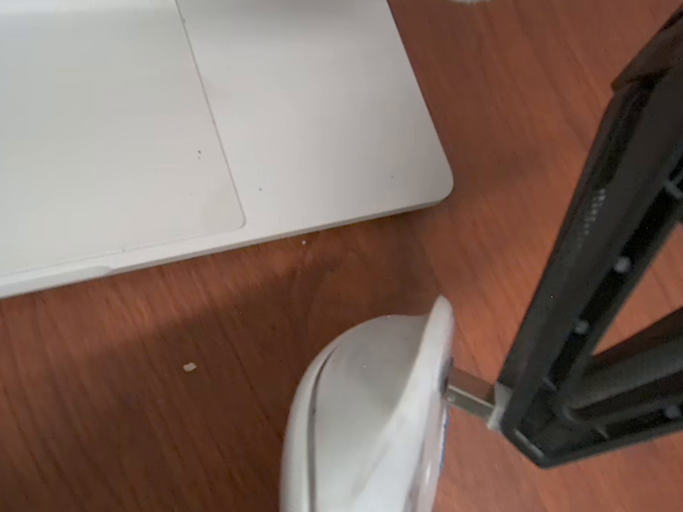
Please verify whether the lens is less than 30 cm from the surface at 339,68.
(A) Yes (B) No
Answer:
A
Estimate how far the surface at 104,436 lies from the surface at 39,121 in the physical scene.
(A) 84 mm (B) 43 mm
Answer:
A
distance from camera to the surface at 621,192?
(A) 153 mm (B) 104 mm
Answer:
B
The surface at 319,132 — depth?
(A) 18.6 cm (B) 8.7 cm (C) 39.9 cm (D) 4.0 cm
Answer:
A
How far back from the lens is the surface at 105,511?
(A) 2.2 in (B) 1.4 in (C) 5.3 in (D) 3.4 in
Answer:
C
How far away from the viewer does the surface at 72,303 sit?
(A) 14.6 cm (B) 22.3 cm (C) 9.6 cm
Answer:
A
